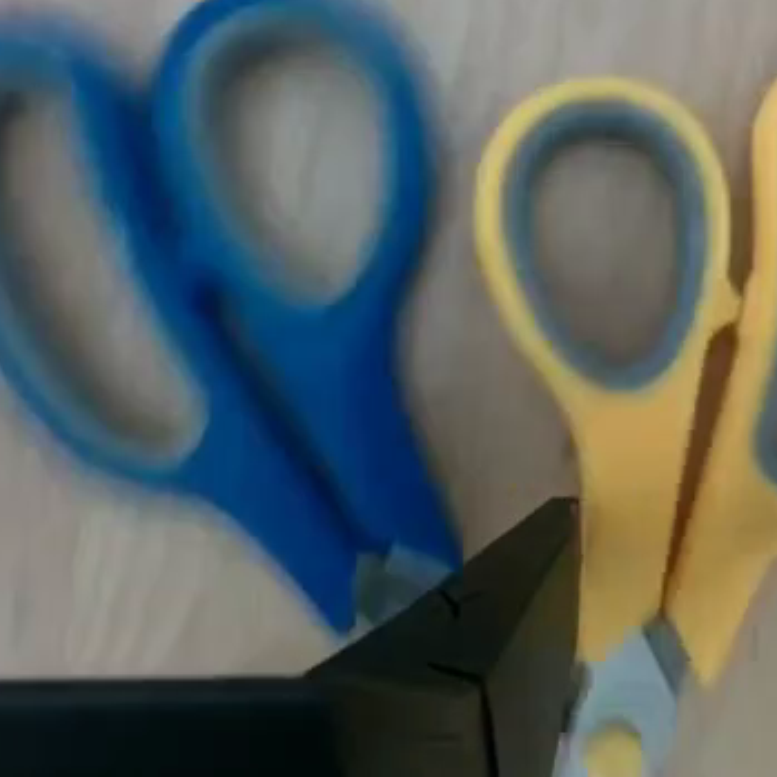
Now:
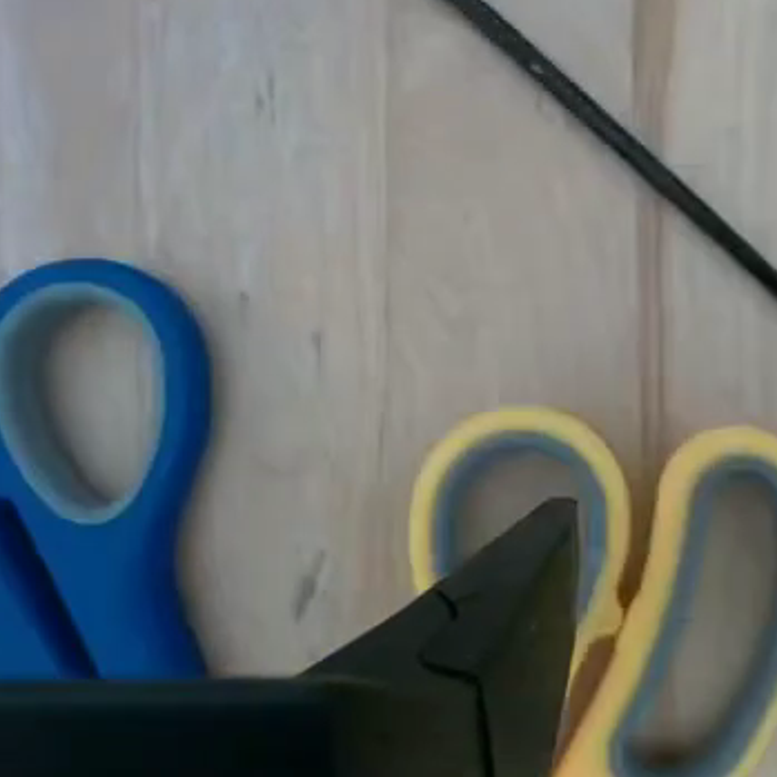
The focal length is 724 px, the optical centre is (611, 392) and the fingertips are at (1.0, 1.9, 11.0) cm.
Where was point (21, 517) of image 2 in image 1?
[232, 298]
